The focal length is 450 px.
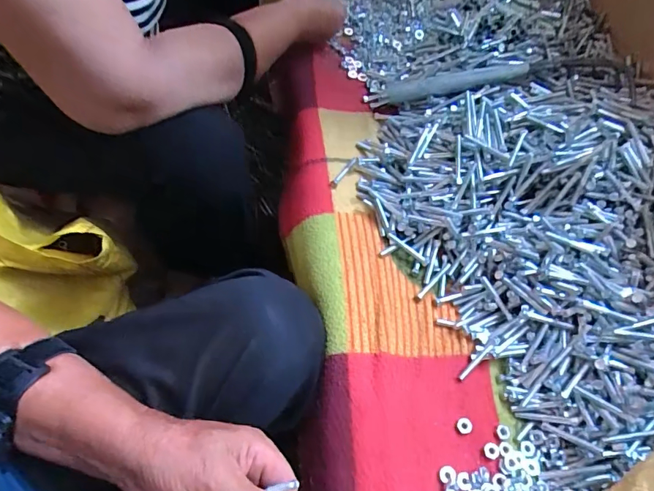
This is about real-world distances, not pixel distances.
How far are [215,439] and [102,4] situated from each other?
0.420 metres

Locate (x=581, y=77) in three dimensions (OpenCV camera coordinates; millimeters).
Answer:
(346, -225, 610)

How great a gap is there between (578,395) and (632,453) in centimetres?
6.4

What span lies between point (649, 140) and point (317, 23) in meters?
0.472

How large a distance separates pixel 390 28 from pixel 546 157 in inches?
14.98

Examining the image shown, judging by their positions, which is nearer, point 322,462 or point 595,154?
point 322,462

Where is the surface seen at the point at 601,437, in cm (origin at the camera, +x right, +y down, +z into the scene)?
(25.3, 17.7, 38.6)

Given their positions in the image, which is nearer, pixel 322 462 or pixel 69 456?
pixel 69 456

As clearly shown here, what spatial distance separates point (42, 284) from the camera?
0.659m

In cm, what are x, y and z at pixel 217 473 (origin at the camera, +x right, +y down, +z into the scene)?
(-7.6, 16.1, 31.1)

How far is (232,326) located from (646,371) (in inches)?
15.23

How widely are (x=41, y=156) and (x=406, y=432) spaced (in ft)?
2.033

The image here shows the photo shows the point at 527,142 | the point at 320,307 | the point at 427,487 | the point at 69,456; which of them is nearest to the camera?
the point at 69,456

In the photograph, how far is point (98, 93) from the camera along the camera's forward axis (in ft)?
1.649

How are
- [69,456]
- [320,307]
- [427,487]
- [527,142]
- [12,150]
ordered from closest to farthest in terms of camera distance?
[69,456] < [427,487] < [320,307] < [527,142] < [12,150]

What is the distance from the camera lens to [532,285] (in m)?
0.468

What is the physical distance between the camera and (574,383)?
42.2 cm

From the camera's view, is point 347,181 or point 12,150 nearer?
point 347,181

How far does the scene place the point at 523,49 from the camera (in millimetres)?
642

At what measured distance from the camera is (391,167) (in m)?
0.584

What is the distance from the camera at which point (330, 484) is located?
1.275 ft

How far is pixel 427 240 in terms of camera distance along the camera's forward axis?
52.8 cm

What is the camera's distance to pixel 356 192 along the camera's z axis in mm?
563
